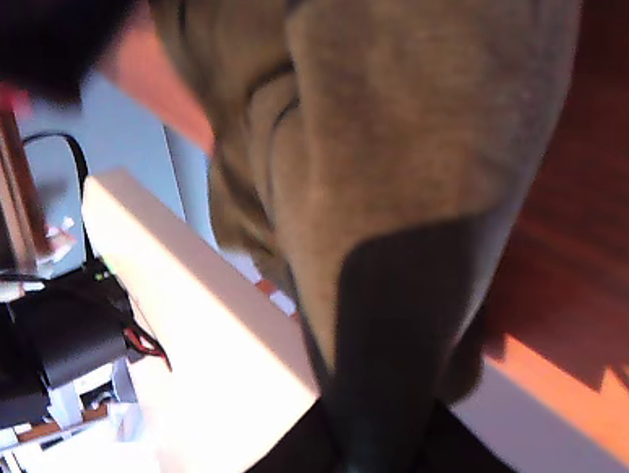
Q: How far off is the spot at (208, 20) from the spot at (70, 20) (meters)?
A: The straight-line distance between the spot at (70, 20) and the spot at (208, 20) is 0.039 meters.
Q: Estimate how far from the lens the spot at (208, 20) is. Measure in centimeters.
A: From where the picture was taken, the spot at (208, 20) is about 21.9 centimeters away.
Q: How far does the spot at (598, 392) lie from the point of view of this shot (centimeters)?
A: The distance between the lens and the spot at (598, 392) is 16.8 centimeters.
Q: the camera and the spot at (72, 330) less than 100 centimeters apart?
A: yes
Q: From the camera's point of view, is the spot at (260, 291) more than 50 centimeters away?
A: no
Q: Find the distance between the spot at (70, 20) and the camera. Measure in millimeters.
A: The camera is separated from the spot at (70, 20) by 218 millimeters.
